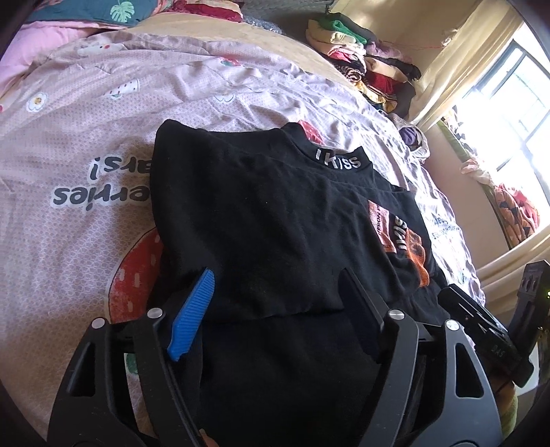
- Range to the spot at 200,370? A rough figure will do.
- 9 centimeters
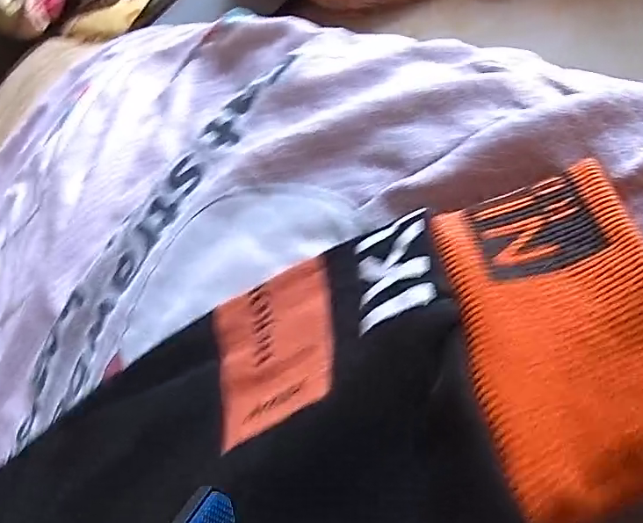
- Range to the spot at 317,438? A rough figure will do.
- 13 centimeters
